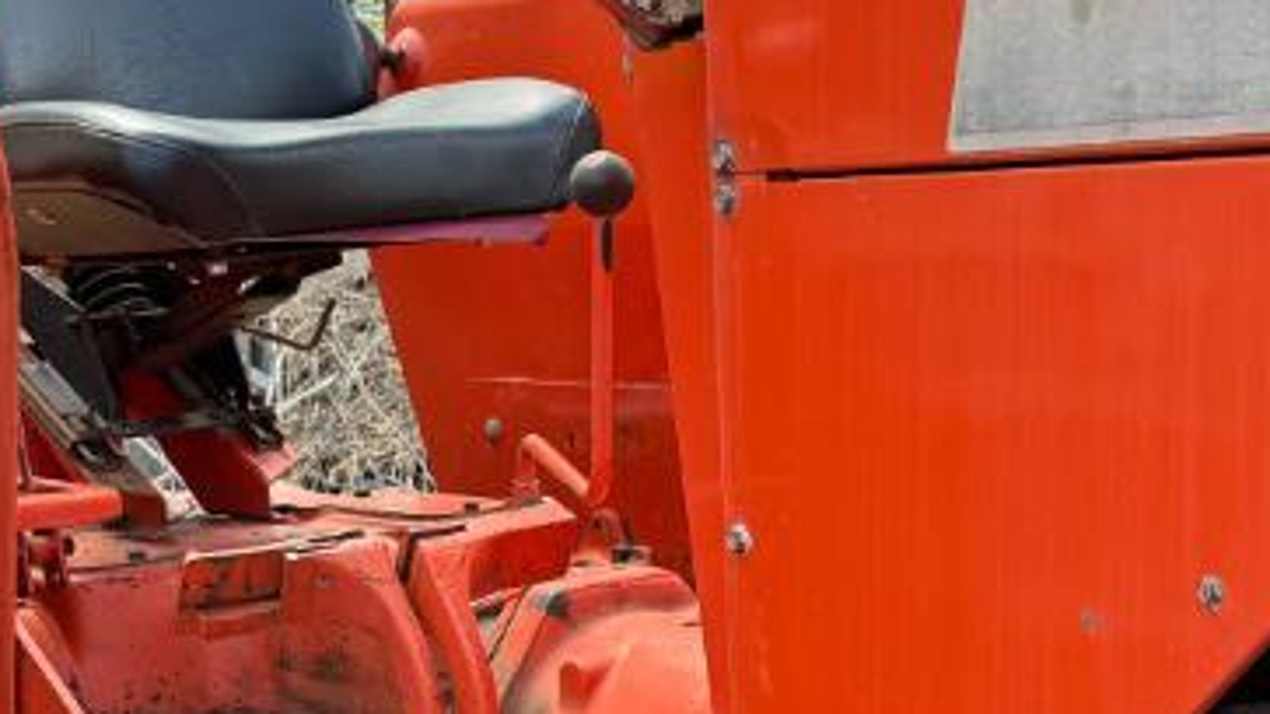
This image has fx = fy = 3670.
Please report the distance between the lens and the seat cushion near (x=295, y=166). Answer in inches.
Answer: 116.2 inches
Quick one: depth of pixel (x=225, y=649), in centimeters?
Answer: 287.9 centimeters
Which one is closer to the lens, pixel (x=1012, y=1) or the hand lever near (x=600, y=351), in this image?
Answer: pixel (x=1012, y=1)
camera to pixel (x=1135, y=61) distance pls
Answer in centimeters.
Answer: 198.5 centimeters
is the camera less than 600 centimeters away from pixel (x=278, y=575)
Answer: yes
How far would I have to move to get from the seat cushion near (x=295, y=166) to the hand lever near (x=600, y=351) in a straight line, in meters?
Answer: 0.309 meters
